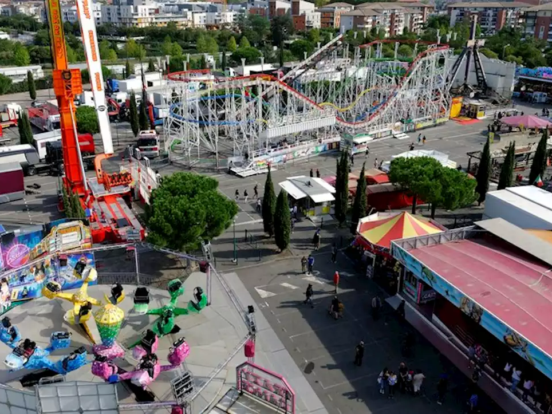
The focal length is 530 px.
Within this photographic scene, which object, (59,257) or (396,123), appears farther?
(396,123)

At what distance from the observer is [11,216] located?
36.1 metres

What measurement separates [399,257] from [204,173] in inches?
935

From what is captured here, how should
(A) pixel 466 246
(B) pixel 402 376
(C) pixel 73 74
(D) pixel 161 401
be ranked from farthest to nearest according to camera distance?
1. (C) pixel 73 74
2. (A) pixel 466 246
3. (B) pixel 402 376
4. (D) pixel 161 401

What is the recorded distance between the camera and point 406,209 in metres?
37.1

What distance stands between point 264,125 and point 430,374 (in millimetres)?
32261

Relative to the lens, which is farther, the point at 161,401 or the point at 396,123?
the point at 396,123

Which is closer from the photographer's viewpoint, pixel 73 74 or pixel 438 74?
pixel 73 74

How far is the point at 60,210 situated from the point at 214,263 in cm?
1372

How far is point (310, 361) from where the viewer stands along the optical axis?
21849mm

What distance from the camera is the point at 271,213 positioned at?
1250 inches

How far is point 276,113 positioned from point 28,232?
96.5 ft

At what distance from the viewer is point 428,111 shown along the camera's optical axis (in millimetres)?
61085

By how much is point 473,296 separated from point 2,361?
1888 cm

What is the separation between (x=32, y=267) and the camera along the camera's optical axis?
24.7 meters

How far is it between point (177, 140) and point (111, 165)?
653 cm

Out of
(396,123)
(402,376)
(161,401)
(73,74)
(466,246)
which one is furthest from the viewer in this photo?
(396,123)

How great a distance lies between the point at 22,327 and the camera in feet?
76.9

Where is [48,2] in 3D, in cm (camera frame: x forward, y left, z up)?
(3016, 1317, 1190)

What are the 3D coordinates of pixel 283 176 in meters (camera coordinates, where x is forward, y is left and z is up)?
(43.77, -0.57, 2.50)

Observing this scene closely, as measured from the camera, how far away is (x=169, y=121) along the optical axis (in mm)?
48962

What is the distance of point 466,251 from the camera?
24.4m

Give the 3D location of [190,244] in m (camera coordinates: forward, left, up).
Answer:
(26.55, 4.29, -1.88)
